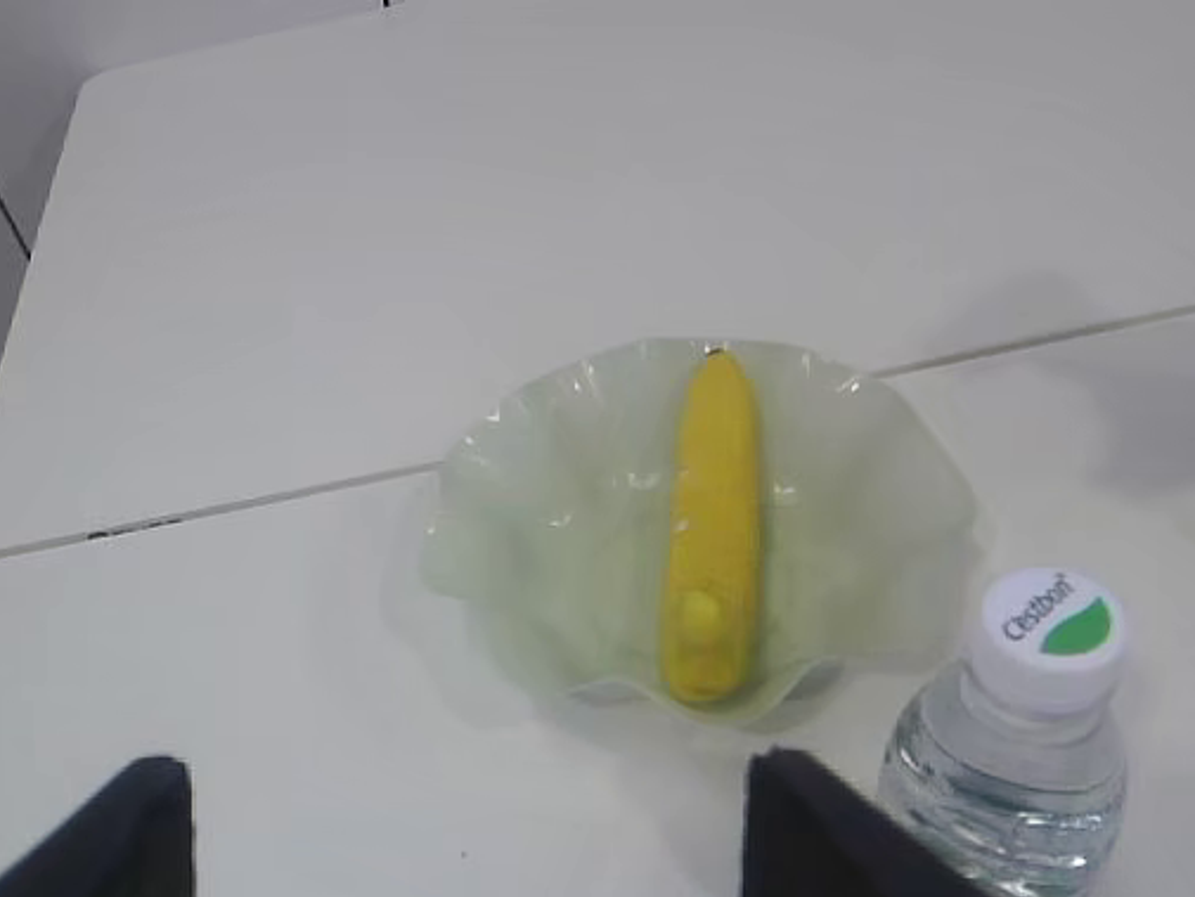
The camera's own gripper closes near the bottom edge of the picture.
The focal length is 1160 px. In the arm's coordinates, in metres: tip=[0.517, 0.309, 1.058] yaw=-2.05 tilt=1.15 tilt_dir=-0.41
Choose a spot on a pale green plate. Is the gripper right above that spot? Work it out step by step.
Pale green plate: at (517, 547)
Spot straight below the gripper: below the picture
Gap right in the picture ~ -0.012 m
Gap up in the picture ~ 0.304 m
Picture right, in the arm's axes = (cos(yaw), sin(yaw)) = (cos(-2.05), sin(-2.05)) = (-0.461, -0.887)
Picture up, in the arm's axes = (-sin(yaw), cos(yaw)) = (0.887, -0.461)
Move = gap right * picture right + gap up * picture up = -0.012 * (-0.461, -0.887) + 0.304 * (0.887, -0.461) = (0.275, -0.130) m
Goal = tip + move = (0.517, 0.309) + (0.275, -0.130) = (0.792, 0.179) m
Length of the move = sqrt(0.275**2 + (-0.130)**2) = 0.304 m
Lined up (within 0.02 m)? 0.304 >= 0.02, so no
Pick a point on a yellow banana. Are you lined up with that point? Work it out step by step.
Yellow banana: at (715, 533)
Spot straight below the gripper: below the picture
Gap right in the picture ~ 0.071 m
Gap up in the picture ~ 0.277 m
Picture right, in the arm's axes = (cos(yaw), sin(yaw)) = (cos(-2.05), sin(-2.05)) = (-0.461, -0.887)
Picture up, in the arm's axes = (-sin(yaw), cos(yaw)) = (0.887, -0.461)
Move = gap right * picture right + gap up * picture up = 0.071 * (-0.461, -0.887) + 0.277 * (0.887, -0.461) = (0.213, -0.191) m
Goal = tip + move = (0.517, 0.309) + (0.213, -0.191) = (0.730, 0.118) m
Length of the move = sqrt(0.213**2 + (-0.191)**2) = 0.286 m
Lined up (within 0.02 m)? 0.286 >= 0.02, so no
